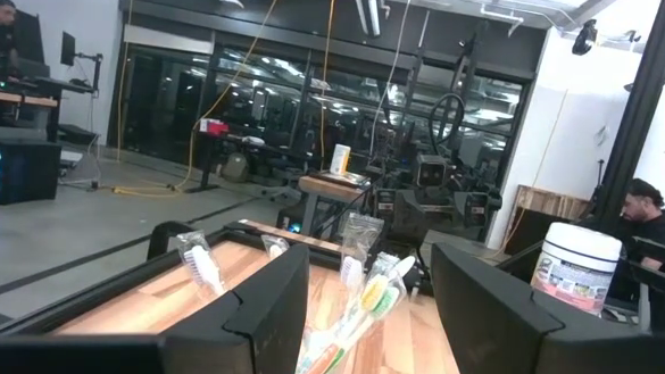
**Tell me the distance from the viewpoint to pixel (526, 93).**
It's roughly 14.2 feet from the lens.

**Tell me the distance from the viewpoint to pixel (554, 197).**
It's roughly 13.2 feet from the lens.

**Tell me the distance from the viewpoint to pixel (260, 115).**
It's roughly 16.0 feet from the lens.

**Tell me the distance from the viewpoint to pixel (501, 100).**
It's roughly 14.6 feet from the lens.

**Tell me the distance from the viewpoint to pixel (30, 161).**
It's roughly 9.8 feet from the lens.

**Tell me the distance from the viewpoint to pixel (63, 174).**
It's roughly 12.6 feet from the lens.

